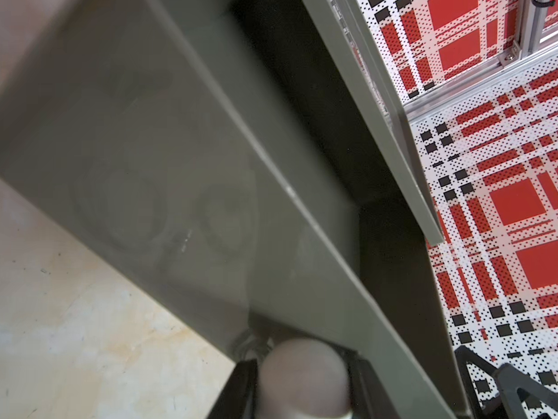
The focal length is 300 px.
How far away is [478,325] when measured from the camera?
54.8 centimetres

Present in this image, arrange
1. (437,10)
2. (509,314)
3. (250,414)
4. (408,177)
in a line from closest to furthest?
1. (250,414)
2. (408,177)
3. (437,10)
4. (509,314)

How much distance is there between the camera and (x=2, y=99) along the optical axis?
0.06m

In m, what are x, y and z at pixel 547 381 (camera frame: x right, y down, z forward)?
(0.455, 0.273, 0.481)

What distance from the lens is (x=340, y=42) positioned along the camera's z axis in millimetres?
134

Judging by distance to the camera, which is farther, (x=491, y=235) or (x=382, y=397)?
(x=491, y=235)

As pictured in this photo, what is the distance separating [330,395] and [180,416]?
0.693ft

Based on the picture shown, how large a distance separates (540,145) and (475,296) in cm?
29.6

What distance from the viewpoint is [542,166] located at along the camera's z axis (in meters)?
0.53

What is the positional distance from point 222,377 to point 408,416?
0.709 feet

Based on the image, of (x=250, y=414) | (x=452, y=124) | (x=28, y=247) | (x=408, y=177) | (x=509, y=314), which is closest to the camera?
(x=250, y=414)

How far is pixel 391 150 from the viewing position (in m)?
0.16

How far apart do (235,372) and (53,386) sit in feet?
0.54

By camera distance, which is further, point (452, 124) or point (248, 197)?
point (452, 124)

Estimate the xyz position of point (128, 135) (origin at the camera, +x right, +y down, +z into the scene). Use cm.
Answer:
(-2.7, -1.3, 5.7)

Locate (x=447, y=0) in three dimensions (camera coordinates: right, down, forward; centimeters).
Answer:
(26.5, -30.8, 45.3)

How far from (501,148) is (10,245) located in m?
0.73

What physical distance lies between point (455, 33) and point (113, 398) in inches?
26.02

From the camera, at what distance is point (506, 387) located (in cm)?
21.9

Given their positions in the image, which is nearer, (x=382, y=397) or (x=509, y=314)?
(x=382, y=397)

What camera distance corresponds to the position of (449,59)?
0.57 m

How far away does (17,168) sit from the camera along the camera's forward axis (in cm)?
6.8

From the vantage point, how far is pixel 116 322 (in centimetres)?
22.7
